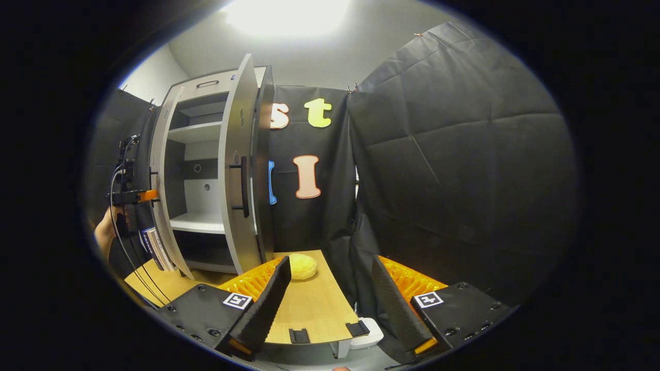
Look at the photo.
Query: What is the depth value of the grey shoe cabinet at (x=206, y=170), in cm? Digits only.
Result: 68.9
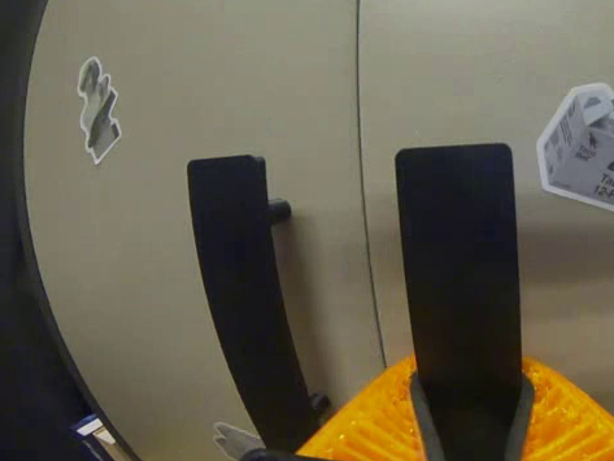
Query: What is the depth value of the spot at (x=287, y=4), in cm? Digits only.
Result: 18.0
